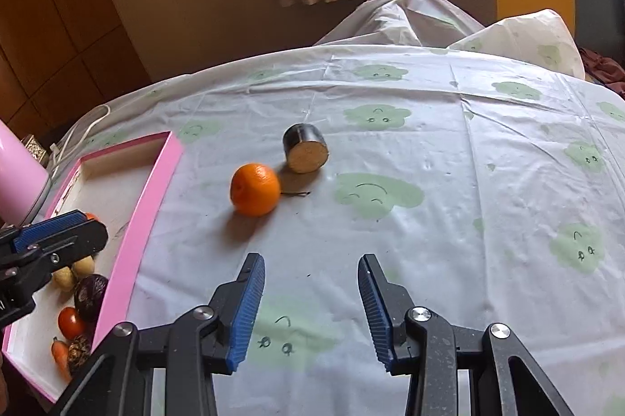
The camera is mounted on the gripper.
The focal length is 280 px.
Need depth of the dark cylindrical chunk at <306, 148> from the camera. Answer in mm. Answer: 219 millimeters
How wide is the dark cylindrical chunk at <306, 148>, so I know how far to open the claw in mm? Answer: 33 millimeters
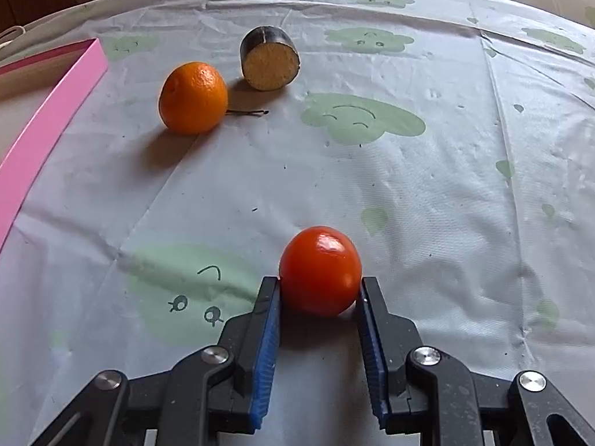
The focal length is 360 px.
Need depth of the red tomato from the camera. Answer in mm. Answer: 112 millimeters
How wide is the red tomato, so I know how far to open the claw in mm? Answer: 27 millimeters
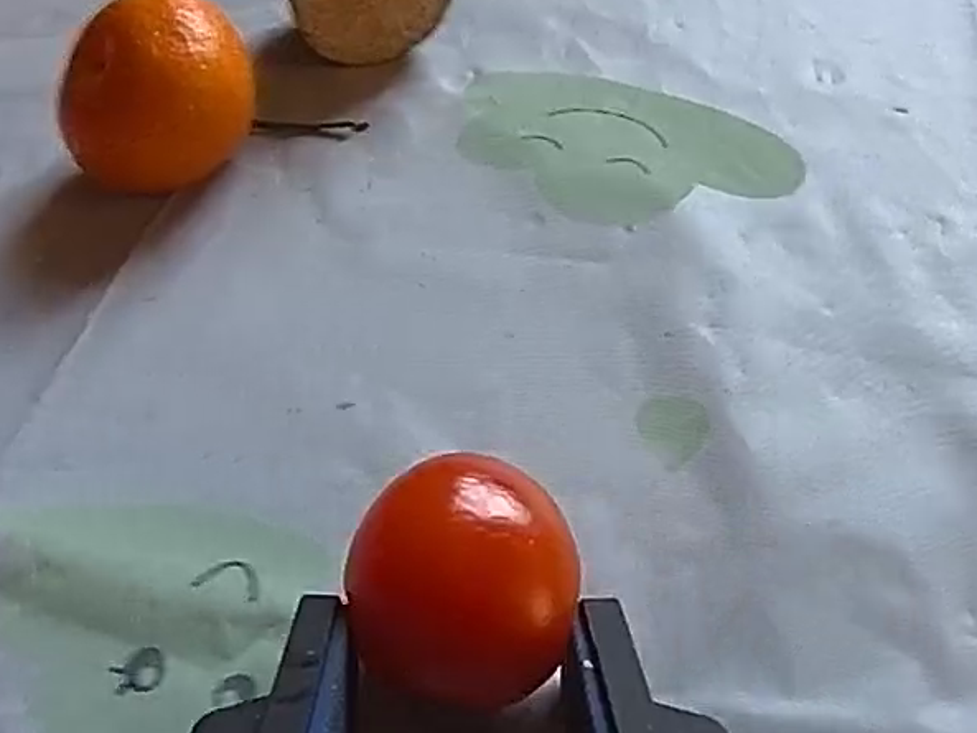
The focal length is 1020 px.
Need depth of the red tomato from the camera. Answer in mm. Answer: 111 millimeters
